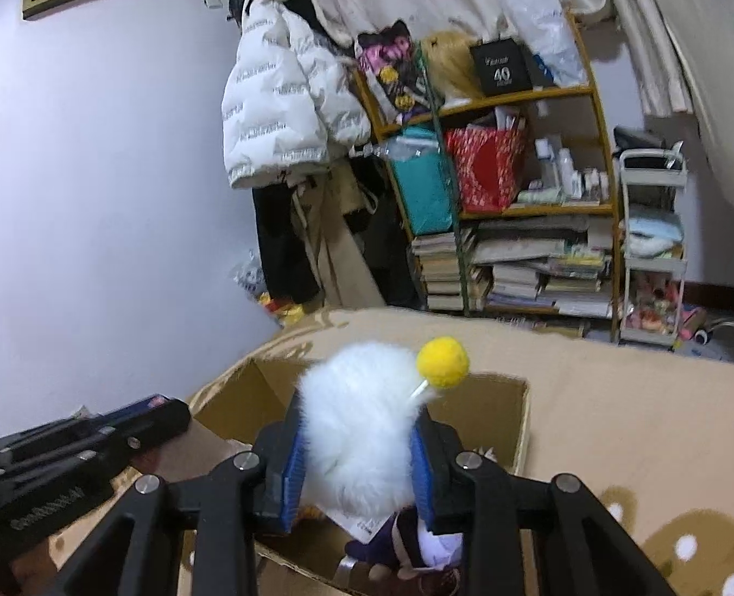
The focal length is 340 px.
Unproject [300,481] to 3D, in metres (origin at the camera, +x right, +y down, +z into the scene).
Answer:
(-0.018, 0.051, 0.082)

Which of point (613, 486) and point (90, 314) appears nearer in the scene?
point (613, 486)

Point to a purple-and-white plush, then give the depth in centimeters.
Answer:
[412, 542], 13.4 centimeters

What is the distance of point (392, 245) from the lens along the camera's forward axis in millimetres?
1216

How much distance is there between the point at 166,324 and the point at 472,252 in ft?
3.67

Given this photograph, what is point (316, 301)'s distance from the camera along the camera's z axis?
1.24 meters

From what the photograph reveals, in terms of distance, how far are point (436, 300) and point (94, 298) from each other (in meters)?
1.23

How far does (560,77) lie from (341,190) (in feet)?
2.62

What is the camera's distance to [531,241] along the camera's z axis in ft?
3.06

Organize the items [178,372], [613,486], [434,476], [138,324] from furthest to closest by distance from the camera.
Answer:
[178,372]
[138,324]
[613,486]
[434,476]

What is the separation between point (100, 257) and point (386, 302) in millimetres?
1088

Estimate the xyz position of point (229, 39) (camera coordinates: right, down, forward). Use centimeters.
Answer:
(-61.9, -121.4, 111.3)

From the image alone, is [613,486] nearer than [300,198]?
Yes

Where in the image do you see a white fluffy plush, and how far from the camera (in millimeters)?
[358,428], 95 millimeters

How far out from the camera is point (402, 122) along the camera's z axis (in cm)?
92.6

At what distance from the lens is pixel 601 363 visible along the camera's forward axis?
30.3cm

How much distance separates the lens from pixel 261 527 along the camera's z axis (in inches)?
2.48

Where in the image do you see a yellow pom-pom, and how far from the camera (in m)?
(442, 363), 0.097 m

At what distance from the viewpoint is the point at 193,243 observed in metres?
1.15

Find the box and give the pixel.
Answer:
(515, 428)

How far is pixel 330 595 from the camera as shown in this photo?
0.18m
